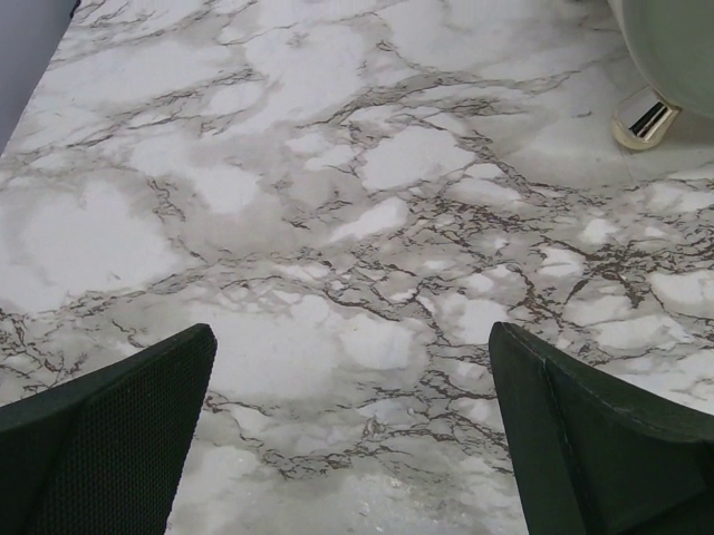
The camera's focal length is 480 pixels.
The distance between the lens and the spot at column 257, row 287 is 23.3 cm.
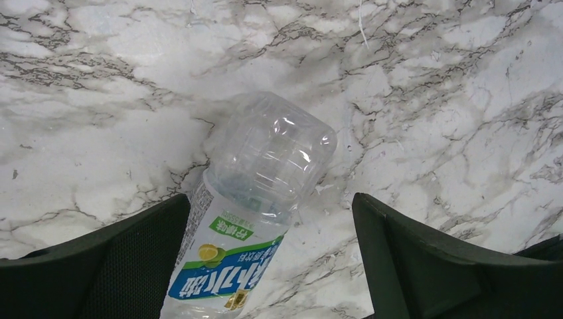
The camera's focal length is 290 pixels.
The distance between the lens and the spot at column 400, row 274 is 9.3 cm.
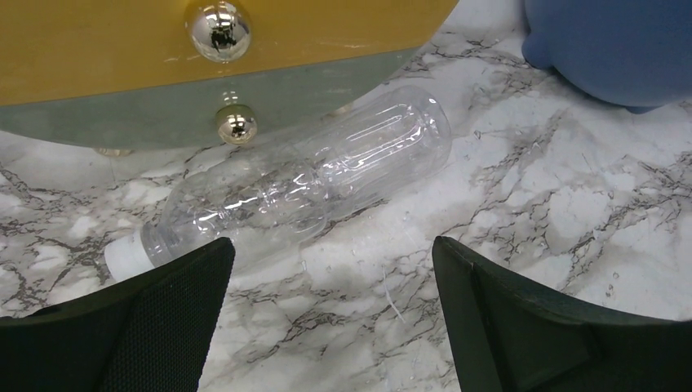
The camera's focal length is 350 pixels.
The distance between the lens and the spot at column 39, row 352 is 5.5 cm.
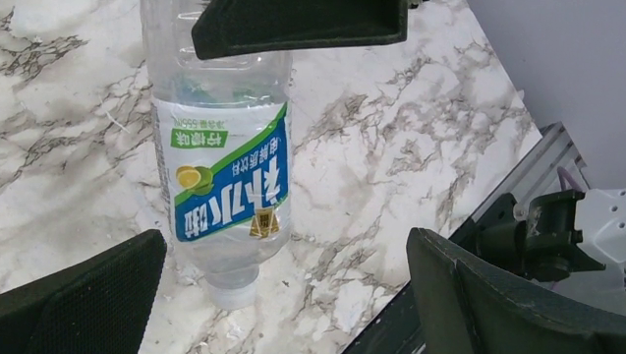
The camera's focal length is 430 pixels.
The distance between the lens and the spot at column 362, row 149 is 50.4 cm.
